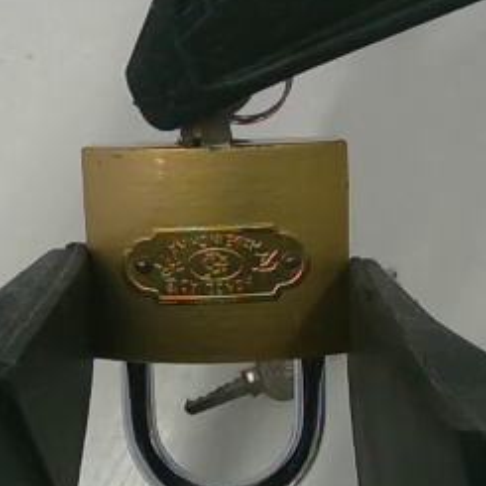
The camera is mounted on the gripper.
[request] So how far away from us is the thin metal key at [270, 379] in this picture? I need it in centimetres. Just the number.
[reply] 26.1
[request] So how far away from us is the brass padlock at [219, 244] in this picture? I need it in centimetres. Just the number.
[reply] 13.5
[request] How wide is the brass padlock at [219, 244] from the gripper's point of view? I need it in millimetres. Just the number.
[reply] 46
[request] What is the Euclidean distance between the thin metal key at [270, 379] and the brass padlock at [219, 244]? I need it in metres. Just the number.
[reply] 0.139
